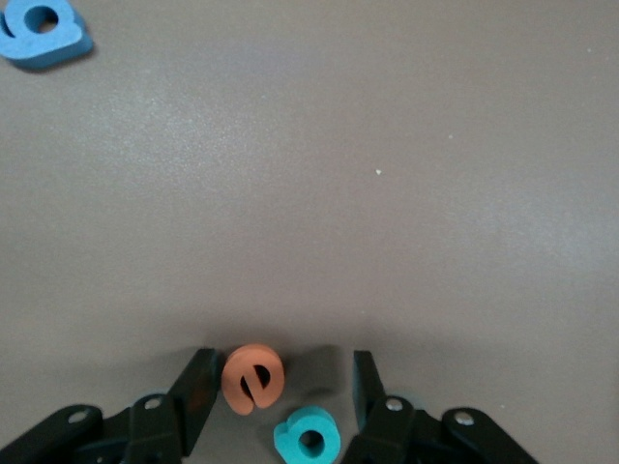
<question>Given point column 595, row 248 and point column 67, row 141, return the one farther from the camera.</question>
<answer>point column 595, row 248</answer>
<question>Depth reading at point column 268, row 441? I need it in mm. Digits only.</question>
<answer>161</answer>
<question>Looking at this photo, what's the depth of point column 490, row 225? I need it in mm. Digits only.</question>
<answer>178</answer>
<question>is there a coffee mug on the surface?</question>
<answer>no, there's no coffee mug in view.</answer>
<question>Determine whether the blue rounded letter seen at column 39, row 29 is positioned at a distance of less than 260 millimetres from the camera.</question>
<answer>Yes</answer>
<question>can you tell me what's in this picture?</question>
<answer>a few colourful foam-like letter shapes in blue, orange and teal sit on a plain greyish-brown surface, with two black gripper fingers at the bottom.</answer>
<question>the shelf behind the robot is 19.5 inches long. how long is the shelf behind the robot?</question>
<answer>19.5 inches</answer>
